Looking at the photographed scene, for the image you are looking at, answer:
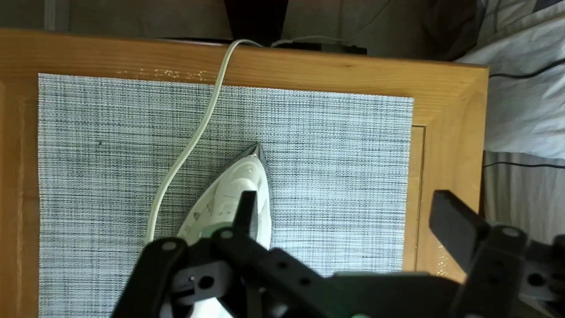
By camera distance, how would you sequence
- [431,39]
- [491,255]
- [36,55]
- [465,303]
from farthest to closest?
[431,39]
[36,55]
[491,255]
[465,303]

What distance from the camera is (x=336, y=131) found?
0.406m

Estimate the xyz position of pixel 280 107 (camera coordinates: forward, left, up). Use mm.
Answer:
(398, 4, 65)

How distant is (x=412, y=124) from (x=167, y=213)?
327 millimetres

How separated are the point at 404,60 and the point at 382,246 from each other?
0.787 feet

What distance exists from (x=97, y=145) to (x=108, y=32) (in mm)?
795

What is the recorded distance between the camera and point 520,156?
65.0 centimetres

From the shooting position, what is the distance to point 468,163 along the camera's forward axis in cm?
42.3

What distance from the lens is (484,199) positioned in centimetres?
72.5

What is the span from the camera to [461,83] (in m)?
0.417

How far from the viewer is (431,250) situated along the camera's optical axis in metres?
0.425

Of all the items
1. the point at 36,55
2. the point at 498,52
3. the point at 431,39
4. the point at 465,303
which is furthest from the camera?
the point at 431,39

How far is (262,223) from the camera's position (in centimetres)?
36.0

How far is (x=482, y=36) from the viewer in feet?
2.293

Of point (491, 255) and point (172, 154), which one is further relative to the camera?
point (172, 154)

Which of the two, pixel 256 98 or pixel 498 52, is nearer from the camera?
pixel 256 98

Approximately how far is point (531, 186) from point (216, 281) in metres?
0.713

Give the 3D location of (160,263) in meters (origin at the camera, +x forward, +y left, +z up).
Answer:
(0.098, 0.037, -0.031)

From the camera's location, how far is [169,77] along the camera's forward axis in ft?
1.273

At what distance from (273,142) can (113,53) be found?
216 millimetres

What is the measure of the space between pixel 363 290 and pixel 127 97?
1.241 ft

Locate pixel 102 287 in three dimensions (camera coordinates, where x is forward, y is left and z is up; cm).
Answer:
(39.7, 22.3, -15.6)
